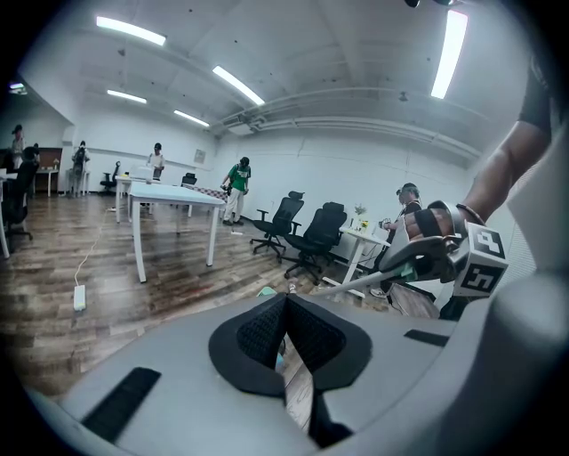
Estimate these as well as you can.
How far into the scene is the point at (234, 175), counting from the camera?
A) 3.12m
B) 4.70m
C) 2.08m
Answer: A
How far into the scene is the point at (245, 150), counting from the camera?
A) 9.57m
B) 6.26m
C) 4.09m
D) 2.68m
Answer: C
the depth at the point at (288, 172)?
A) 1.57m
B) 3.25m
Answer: B
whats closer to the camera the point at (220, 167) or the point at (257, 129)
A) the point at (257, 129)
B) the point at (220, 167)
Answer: A
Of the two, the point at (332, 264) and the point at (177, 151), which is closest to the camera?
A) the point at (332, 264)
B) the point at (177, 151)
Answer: A
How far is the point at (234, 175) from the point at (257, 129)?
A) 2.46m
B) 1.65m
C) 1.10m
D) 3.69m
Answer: B
